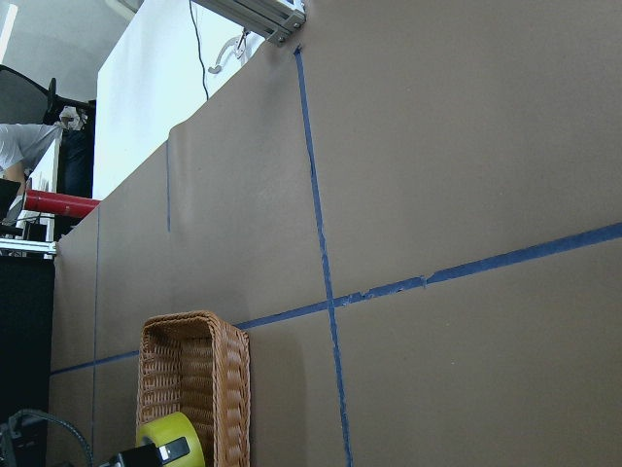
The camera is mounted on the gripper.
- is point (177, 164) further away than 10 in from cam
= Yes.
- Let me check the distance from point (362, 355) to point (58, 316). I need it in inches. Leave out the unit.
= 46.9
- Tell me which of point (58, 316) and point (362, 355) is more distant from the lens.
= point (58, 316)
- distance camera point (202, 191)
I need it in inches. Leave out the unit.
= 30.1
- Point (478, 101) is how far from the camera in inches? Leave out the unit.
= 15.8
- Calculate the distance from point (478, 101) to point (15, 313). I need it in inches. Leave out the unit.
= 56.5
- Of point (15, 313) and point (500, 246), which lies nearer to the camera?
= point (500, 246)
